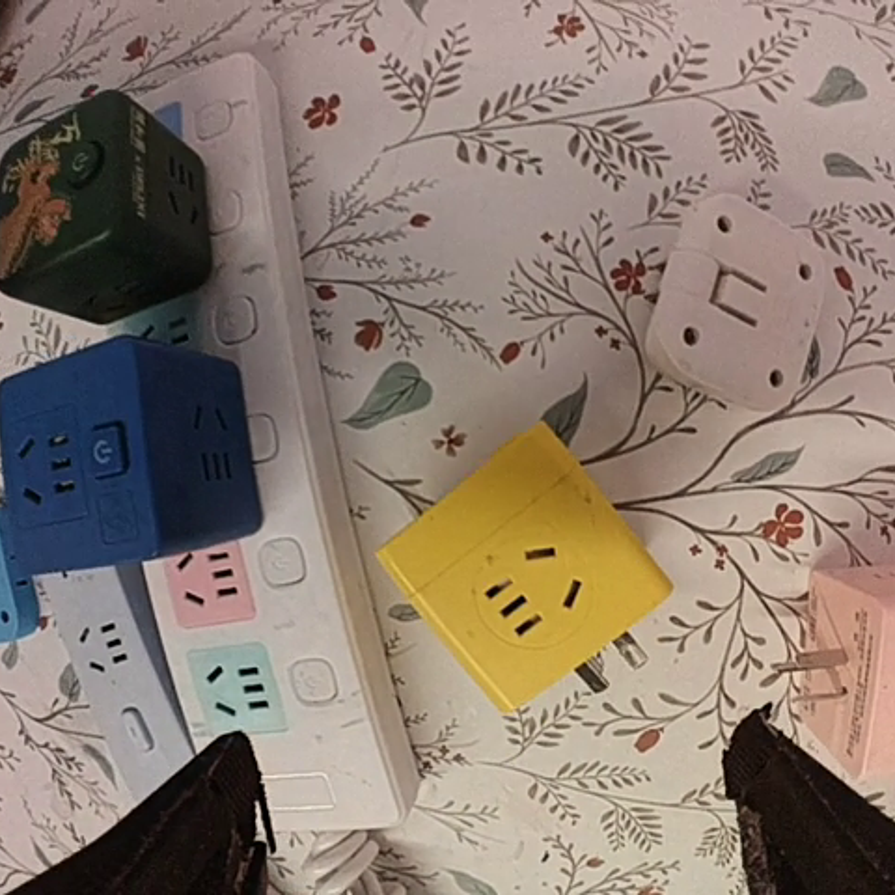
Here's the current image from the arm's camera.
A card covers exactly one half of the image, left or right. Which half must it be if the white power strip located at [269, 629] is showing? right
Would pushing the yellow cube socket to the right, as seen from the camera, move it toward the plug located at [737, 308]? yes
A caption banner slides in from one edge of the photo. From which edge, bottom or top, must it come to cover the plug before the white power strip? top
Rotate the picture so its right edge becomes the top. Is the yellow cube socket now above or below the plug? below
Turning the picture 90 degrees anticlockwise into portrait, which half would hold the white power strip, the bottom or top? bottom
